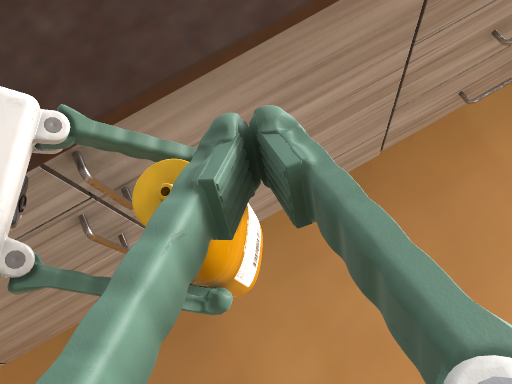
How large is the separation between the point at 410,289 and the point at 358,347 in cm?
122.0

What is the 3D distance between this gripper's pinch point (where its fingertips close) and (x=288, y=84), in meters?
0.545

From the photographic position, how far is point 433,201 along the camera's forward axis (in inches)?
51.30

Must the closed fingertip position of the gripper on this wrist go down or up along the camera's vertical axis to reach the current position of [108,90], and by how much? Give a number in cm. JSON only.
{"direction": "up", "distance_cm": 10.2}

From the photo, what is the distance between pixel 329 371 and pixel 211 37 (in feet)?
3.237

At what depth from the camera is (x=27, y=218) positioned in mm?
663

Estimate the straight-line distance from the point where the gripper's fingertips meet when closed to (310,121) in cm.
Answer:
69.4

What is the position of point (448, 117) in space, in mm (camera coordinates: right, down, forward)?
(597, -231, 1375)

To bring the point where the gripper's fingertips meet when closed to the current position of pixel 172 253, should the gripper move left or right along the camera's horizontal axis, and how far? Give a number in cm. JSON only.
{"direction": "left", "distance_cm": 2.2}

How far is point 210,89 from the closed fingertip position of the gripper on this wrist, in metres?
0.455

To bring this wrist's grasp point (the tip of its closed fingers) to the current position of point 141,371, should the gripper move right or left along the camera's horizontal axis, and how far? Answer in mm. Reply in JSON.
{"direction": "left", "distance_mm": 26}

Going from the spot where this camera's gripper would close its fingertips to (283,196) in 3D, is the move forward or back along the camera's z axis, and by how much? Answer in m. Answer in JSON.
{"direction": "back", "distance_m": 0.027}

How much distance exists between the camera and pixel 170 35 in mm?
537

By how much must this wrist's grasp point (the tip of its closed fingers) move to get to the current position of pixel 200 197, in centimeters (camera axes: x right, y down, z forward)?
(-1.7, 2.0, -3.7)

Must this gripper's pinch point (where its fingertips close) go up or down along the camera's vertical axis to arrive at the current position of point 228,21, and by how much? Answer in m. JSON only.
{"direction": "up", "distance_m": 0.186}

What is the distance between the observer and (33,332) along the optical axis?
44.13 inches

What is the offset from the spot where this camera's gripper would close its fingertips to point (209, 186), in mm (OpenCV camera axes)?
(-14, 17, -38)

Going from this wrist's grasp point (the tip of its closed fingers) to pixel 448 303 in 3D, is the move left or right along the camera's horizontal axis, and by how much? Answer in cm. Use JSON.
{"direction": "right", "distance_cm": 3.7}

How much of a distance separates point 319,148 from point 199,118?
535mm

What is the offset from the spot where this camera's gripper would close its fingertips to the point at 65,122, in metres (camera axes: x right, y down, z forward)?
(-0.108, -0.021, 0.076)
